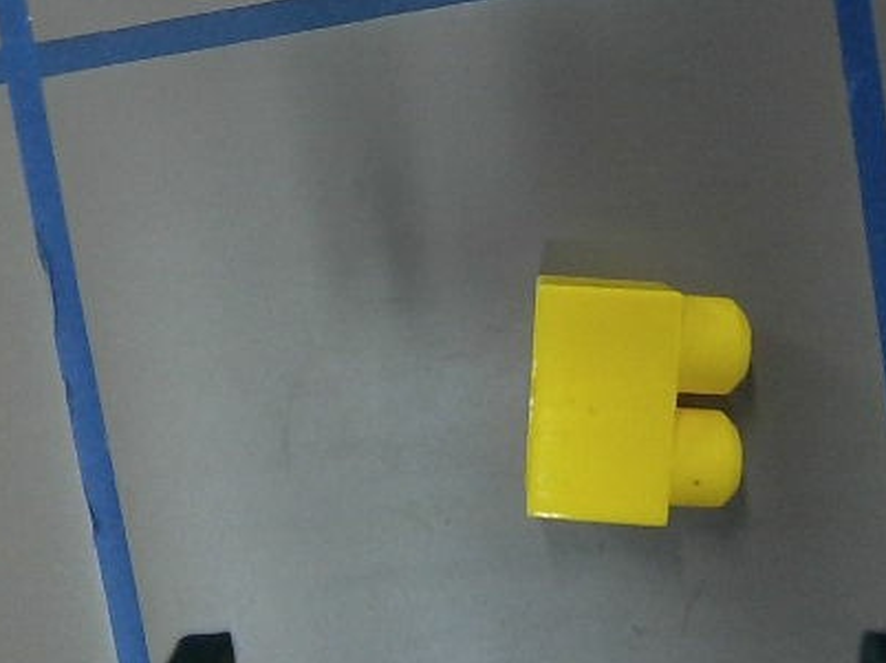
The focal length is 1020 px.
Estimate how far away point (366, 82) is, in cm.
29.3
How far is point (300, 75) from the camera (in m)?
0.294
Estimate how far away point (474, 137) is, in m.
0.293
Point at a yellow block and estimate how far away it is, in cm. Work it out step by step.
Location: (624, 346)
Edge pixels: (629, 524), (646, 284)
Apparent span = sqrt((646 - 629)^2 + (524 - 284)^2) = 241 px
Actual span: about 6.3 cm
Depth = focal length * actual span / apparent span = 1020 * 6.3 / 241 = 26.7 cm
